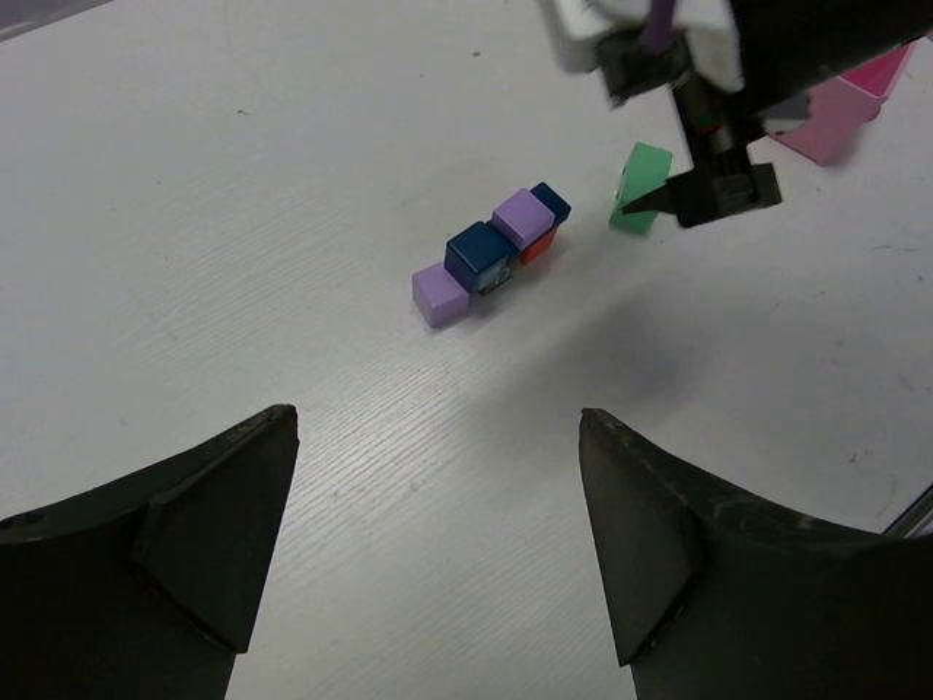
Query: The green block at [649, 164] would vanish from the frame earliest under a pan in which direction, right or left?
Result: left
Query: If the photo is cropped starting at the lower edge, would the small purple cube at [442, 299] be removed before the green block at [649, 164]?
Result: yes
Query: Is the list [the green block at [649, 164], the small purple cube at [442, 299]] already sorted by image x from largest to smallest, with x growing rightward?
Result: yes
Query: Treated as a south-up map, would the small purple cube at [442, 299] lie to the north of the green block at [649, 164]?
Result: yes
